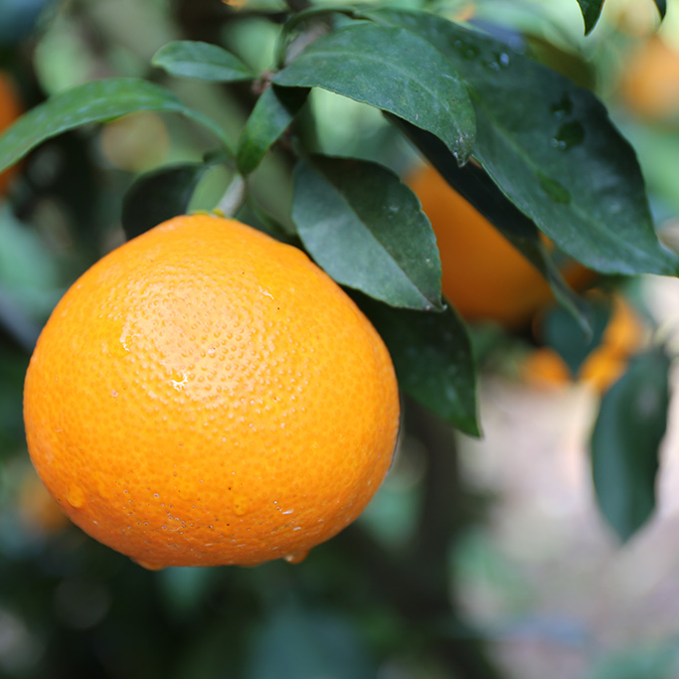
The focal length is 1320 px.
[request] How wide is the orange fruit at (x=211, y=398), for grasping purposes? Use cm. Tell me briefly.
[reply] The orange fruit at (x=211, y=398): about 7.5 cm.
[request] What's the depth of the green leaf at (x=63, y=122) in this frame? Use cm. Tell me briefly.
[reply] Looks like 29.2 cm.
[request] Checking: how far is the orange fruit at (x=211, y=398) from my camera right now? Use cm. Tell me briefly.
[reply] The camera is 25.8 cm from the orange fruit at (x=211, y=398).
